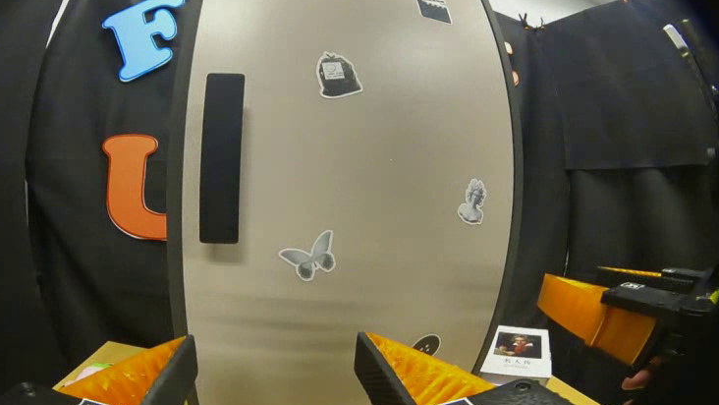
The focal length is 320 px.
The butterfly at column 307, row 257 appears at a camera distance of 26.2 cm.
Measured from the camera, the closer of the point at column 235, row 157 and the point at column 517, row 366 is the point at column 235, row 157.
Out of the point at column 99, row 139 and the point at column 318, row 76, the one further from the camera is the point at column 99, row 139.
